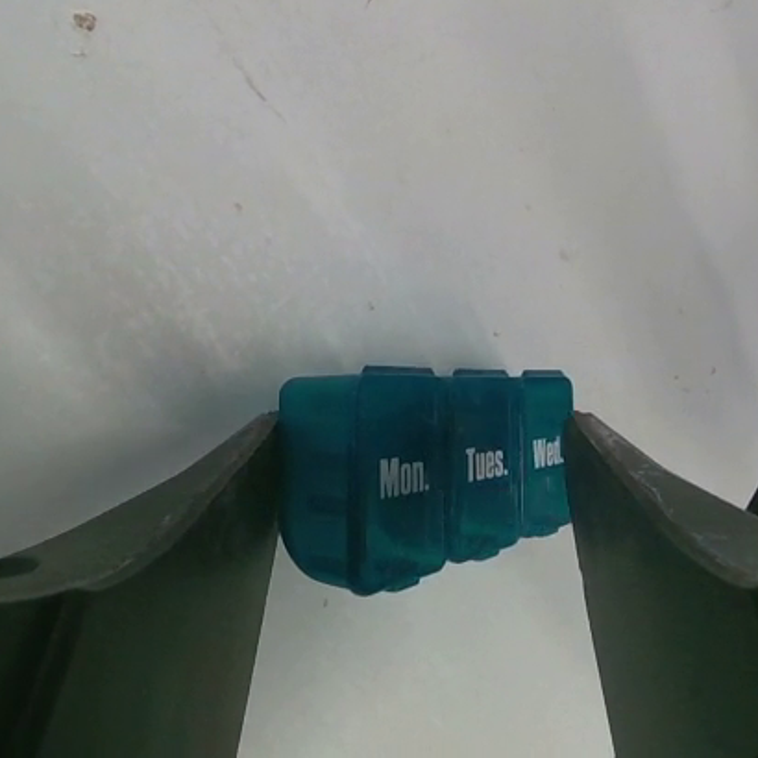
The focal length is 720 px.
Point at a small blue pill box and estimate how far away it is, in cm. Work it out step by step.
Pixel: (416, 470)
Endpoints: (426, 370), (426, 575)
Size in the image = 575 - 370 = 205 px
True size ≈ 4.0 cm
Distance = focal length * true size / size in the image = 720 * 4.0 / 205 = 14.0 cm
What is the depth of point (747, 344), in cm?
29.7
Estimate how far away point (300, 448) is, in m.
0.14
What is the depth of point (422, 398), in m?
0.14
